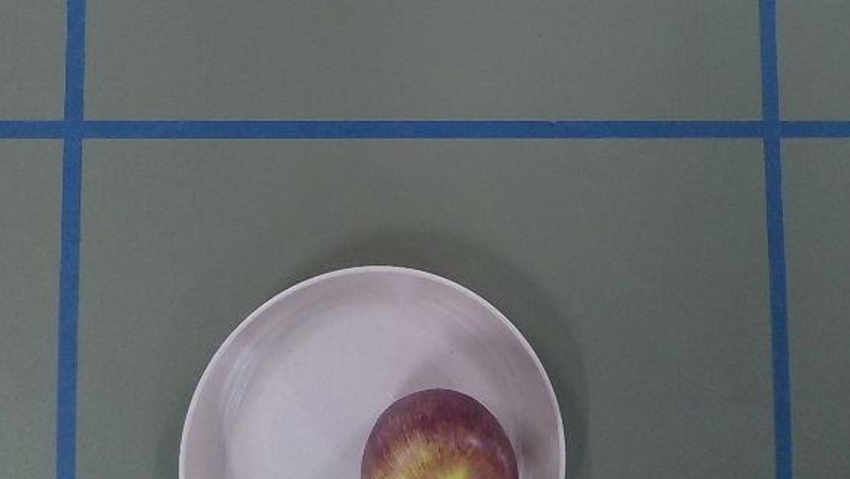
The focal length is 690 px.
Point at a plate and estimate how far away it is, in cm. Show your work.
Pixel: (290, 396)
Opposite edges: (199, 382), (549, 382)
Span in the image = 549 - 199 = 350 px
Physical span: about 18.3 cm
Depth = focal length * physical span / span in the image = 690 * 18.3 / 350 = 36.1 cm
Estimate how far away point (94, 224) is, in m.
0.382
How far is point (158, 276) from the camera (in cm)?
38.3
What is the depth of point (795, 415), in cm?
40.3
